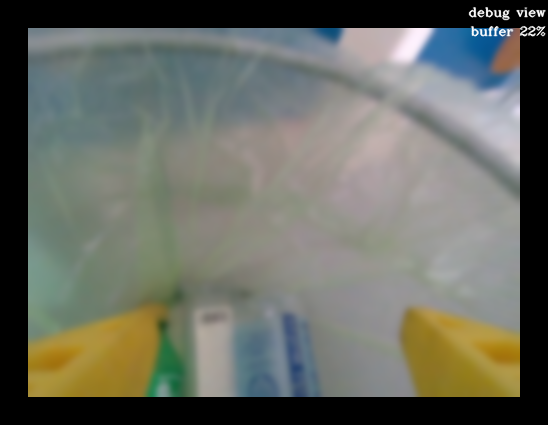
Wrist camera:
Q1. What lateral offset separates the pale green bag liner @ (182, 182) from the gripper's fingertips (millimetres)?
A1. 56 mm to the left

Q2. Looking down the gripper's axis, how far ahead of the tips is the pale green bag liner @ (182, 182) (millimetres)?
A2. 98 mm

